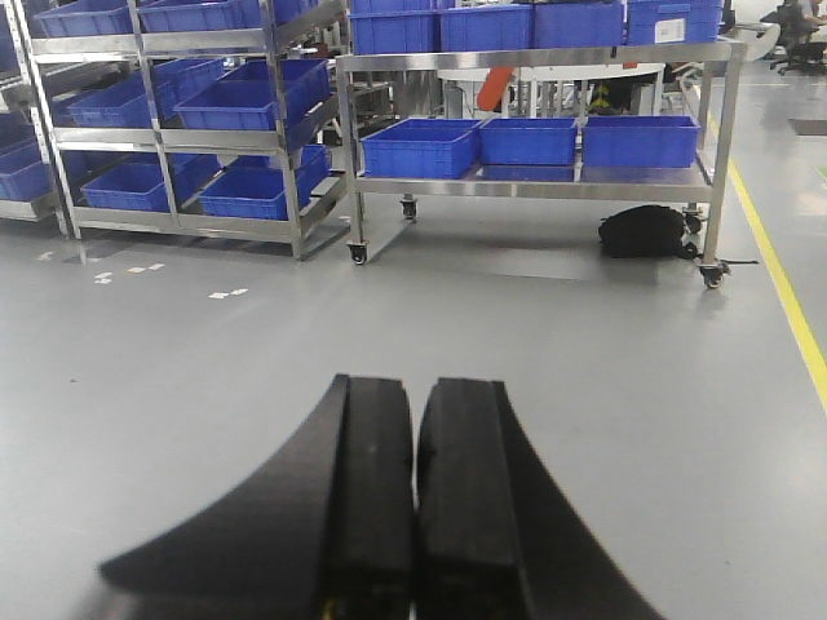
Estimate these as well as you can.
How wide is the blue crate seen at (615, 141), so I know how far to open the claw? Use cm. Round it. approximately 22 cm
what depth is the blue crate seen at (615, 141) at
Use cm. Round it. approximately 263 cm
